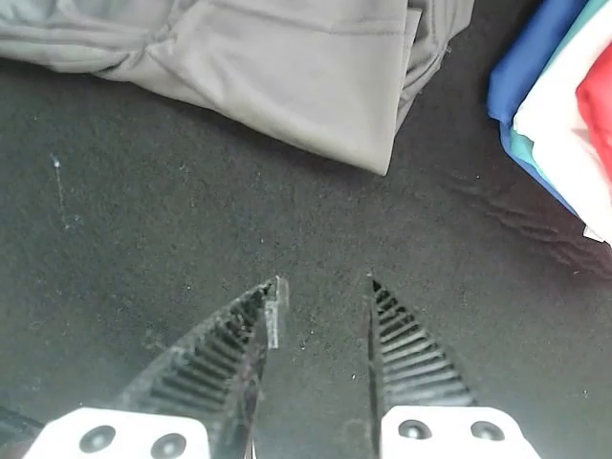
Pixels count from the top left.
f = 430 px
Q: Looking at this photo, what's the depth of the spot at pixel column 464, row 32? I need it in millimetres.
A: 249
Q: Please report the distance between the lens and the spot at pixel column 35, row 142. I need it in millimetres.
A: 239
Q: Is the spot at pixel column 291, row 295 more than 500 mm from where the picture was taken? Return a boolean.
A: false
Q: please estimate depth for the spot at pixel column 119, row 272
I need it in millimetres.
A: 257
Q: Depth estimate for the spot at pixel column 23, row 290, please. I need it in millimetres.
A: 254
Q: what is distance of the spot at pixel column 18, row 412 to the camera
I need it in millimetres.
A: 267
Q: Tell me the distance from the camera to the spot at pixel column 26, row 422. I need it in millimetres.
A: 268
